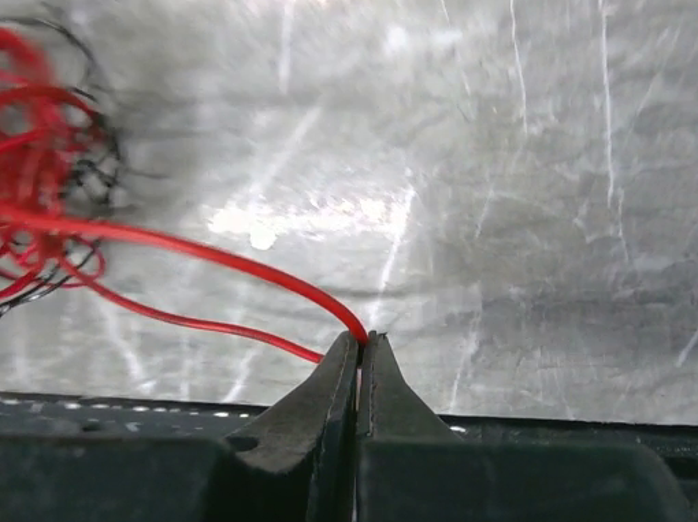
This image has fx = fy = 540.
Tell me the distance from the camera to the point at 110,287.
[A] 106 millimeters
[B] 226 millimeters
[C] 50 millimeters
B

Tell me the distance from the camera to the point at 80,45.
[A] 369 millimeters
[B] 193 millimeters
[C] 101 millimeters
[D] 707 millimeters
B

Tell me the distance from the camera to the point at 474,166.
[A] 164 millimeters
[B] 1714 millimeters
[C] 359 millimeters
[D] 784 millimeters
A

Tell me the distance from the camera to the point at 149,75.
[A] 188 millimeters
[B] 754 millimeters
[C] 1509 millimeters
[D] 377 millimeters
A

